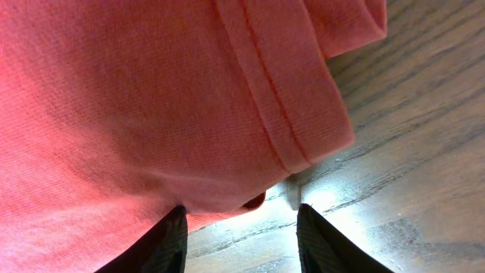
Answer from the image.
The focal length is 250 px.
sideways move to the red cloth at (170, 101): Left: 1.8 cm.
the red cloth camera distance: 6.5 cm.
